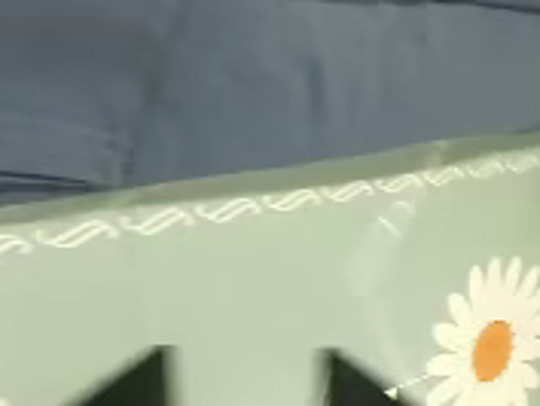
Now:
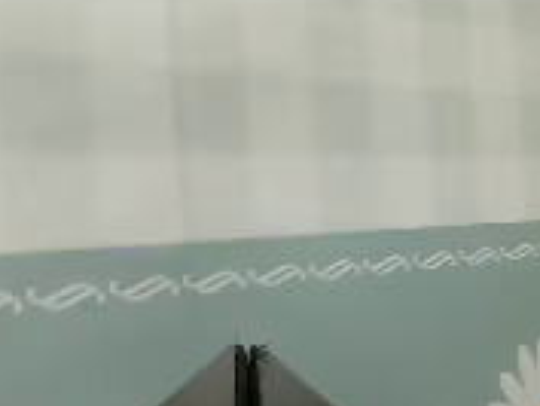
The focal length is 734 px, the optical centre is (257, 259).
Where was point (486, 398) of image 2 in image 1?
[432, 320]
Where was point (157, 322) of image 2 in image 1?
[93, 269]
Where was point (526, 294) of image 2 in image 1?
[486, 212]
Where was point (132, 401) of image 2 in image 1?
[65, 355]
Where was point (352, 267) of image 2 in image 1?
[311, 195]
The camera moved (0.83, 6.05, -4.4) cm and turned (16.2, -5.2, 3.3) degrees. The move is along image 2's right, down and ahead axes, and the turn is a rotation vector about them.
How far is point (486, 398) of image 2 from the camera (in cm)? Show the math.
In image 1: (432, 320)
Lens distortion: small
Corrected for the turn = (432, 320) rotated by (-16.2, 5.2, -3.3) degrees = (529, 531)
Parallax in y = 531 − 398 = 133 px
Pixels from centre = 531 − 259 = 272 px
Depth = (focal length × move down − pixels from centre × move ahead) ÷ parallax = (734 × 6.05 − 272 × (-4.4)) ÷ 133 = (4440.7 − (-1196.8)) ÷ 133 = 5637.5 ÷ 133 = 42.4 cm
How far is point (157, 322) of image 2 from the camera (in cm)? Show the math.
In image 1: (93, 269)
Lens distortion: small
Corrected for the turn = (93, 269) rotated by (-16.2, 5.2, -3.3) degrees = (163, 489)
Parallax in y = 489 − 322 = 167 px
Pixels from centre = 489 − 259 = 230 px
Depth = (focal length × move down − pixels from centre × move ahead) ÷ parallax = (734 × 6.05 − 230 × (-4.4)) ÷ 167 = (4440.7 − (-1012)) ÷ 167 = 5452.7 ÷ 167 = 32.7 cm
